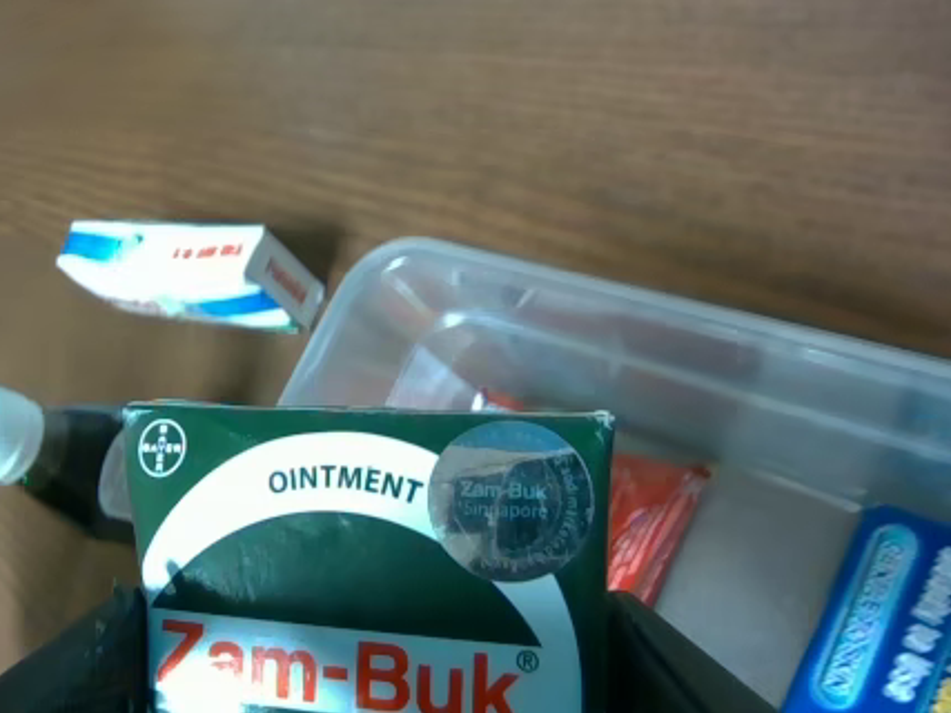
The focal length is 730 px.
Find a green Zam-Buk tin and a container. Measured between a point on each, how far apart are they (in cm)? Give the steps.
Green Zam-Buk tin: pixel (373, 540), depth ≈ 8.2 cm
Container: pixel (842, 424), depth ≈ 15.4 cm
Offset across the image ≈ 10.1 cm
Depth offset = 15.4 − 8.2 = 7.2 cm
Straight-line distance = √(offset across the image² + depth offset²) = √(10.1² + 7.2²) = 12.4 cm
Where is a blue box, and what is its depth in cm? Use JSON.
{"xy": [943, 680], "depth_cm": 15.7}
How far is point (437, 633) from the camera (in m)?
0.08
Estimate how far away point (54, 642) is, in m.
0.07
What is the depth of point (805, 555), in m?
0.21
